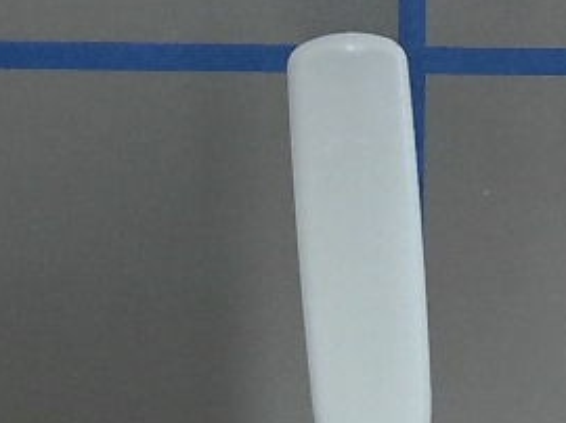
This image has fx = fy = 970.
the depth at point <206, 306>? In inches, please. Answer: about 14.1 inches
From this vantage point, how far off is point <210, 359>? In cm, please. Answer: about 35.7 centimeters
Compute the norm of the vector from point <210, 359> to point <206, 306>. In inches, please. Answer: about 0.7 inches
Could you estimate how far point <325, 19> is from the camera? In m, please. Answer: about 0.356 meters
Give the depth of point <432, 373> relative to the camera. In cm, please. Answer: about 34.8 centimeters
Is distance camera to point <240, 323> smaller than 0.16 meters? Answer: no
